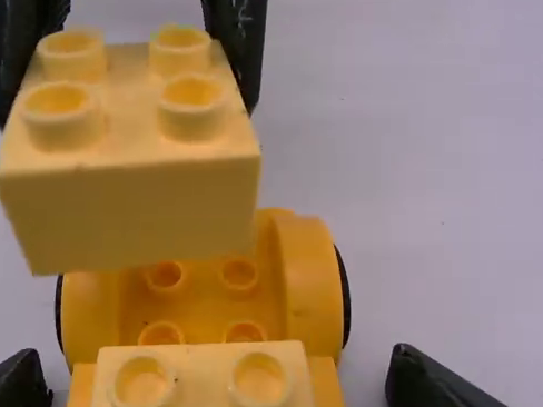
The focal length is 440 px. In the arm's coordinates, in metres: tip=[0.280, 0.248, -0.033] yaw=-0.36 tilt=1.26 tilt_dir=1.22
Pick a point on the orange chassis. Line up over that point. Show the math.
Orange chassis: pixel (305, 285)
Spot straight below the gripper: (216, 371)
Error right in the image: about 0.017 m
Error up in the image: about 0.008 m
Image right, in the arm's axes = (cos(yaw), sin(yaw)) = (cos(-0.36), sin(-0.36)) = (0.936, -0.352)
Image up, in the arm's axes = (-sin(yaw), cos(yaw)) = (0.352, 0.936)
Move = error right * image right + error up * image up = 0.017 * (0.936, -0.352) + 0.008 * (0.352, 0.936) = (0.019, 0.002) m
New position = tip + move = (0.280, 0.248) + (0.019, 0.002) = (0.299, 0.250) m
Length of the move = sqrt(0.019^2 + 0.002^2) = 0.019 m
Lined up before moving (within 0.02 m)? 0.019 < 0.02, so yes
